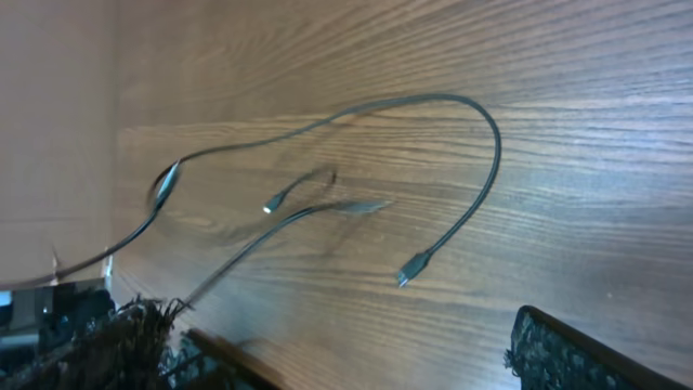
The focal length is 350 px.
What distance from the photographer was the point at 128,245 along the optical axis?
0.808m

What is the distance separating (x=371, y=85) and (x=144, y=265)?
651mm

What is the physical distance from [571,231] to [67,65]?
101.8 centimetres

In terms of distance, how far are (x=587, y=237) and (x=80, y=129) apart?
3.290ft

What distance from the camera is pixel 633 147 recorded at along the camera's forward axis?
0.795ft

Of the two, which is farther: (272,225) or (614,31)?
(272,225)

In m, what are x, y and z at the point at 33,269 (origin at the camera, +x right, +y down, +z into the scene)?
(-0.705, 0.172, 0.789)

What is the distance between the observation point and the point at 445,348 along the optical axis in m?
0.328

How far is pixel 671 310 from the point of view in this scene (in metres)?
0.230

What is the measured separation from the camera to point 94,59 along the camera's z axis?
2.734ft

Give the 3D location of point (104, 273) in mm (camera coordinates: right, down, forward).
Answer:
(-619, 208, 901)

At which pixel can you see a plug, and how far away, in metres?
(409,269), 0.352 metres

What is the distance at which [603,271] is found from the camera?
0.829ft

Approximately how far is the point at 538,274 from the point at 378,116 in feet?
0.696

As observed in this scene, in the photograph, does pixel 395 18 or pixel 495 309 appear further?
pixel 395 18

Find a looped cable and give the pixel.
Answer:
[495,129]

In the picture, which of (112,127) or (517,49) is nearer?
(517,49)

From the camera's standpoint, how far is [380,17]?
373 millimetres

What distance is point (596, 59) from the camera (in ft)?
0.838
